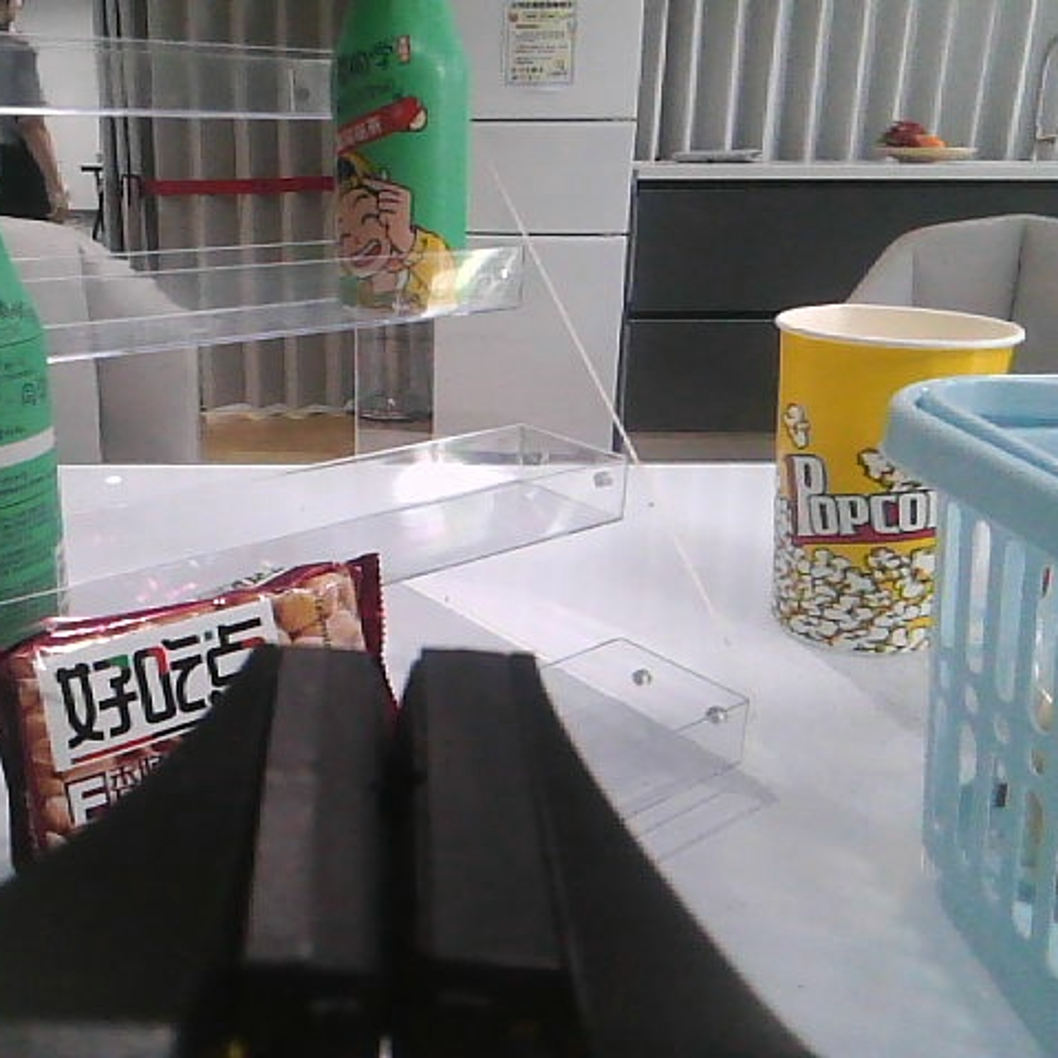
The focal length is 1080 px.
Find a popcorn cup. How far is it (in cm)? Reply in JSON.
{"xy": [856, 523], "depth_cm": 57.8}
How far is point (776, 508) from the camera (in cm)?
62.6
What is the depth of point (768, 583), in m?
0.704
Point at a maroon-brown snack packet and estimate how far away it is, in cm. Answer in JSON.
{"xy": [91, 699], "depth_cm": 32.9}
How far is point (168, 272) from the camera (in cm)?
45.0
